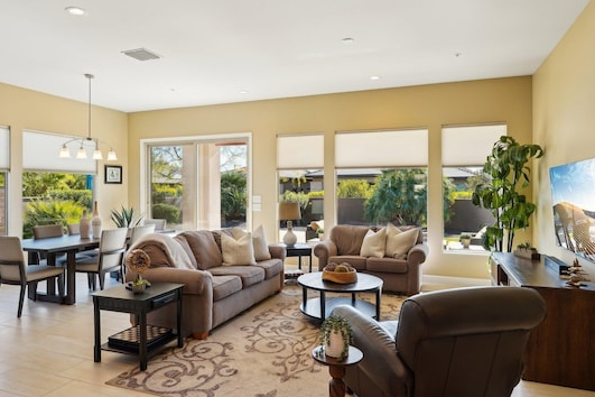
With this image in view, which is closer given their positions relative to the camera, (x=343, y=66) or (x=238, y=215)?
(x=343, y=66)

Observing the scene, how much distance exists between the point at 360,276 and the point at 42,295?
402cm

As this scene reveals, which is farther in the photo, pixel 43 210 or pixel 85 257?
pixel 43 210

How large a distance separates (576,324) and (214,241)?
3733mm

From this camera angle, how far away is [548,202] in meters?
5.03

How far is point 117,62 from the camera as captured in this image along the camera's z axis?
504cm

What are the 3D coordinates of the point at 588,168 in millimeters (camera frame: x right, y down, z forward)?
(2286, -236, 3373)

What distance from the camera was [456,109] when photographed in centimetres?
621

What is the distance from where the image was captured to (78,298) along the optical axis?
17.5 ft

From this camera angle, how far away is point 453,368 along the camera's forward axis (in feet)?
6.97

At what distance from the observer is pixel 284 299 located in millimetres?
5365

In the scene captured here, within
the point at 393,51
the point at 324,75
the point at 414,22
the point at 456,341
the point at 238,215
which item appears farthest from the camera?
the point at 238,215

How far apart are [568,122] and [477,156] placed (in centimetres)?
193

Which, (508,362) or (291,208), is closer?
(508,362)

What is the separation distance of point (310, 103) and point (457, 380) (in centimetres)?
549

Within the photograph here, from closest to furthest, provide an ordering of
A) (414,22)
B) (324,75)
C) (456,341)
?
1. (456,341)
2. (414,22)
3. (324,75)

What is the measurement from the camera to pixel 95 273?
17.3 feet

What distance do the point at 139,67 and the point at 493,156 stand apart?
4764mm

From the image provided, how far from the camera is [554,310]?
10.5ft

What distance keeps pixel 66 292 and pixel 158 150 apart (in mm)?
3634

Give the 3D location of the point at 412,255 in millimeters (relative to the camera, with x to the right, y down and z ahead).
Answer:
(1500, 736, 5527)

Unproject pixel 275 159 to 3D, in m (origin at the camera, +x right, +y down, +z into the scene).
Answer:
(-0.40, -0.68, 7.27)

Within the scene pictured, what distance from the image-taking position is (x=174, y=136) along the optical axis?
797 centimetres
